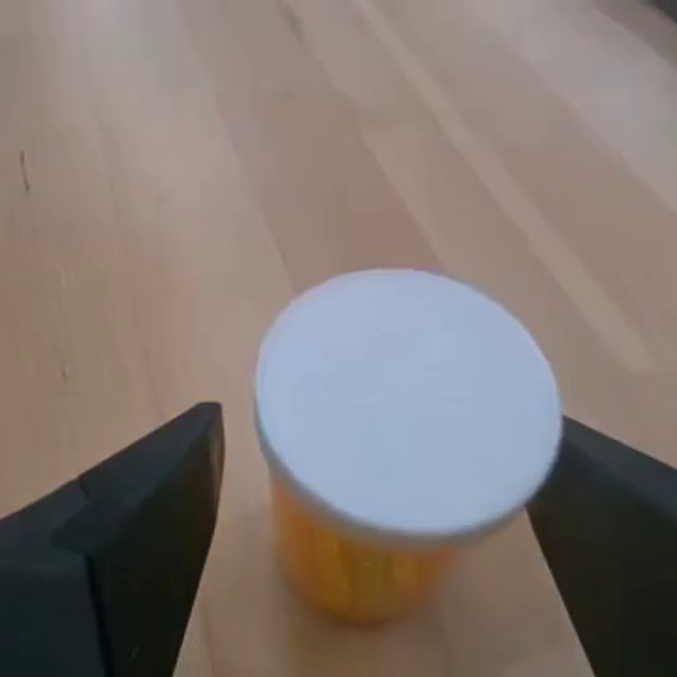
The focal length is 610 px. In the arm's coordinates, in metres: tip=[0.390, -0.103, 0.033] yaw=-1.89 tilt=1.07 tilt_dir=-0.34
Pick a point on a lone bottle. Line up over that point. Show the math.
Lone bottle: pixel (405, 418)
Spot straight below the gripper: (376, 439)
Error right in the picture ≈ 0.000 m
Error up in the picture ≈ -0.013 m, ignoring height (the point only appears above the landing spot because of the viewpoint)
Picture right, in the arm's axes = (cos(yaw), sin(yaw)) = (cos(-1.89), sin(-1.89)) = (-0.314, -0.949)
Picture up, in the arm's axes = (-sin(yaw), cos(yaw)) = (0.949, -0.314)
Move = error right · picture right + error up · picture up = 0.000 · (-0.314, -0.949) + (-0.013) · (0.949, -0.314) = (-0.012, 0.004) m
Goal = tip + move = (0.390, -0.103) + (-0.012, 0.004) = (0.378, -0.099) m
Distance to move = √((-0.012)² + 0.004²) = 0.013 m
Lined up before the move (within 0.02 m)? 0.013 < 0.02, so yes
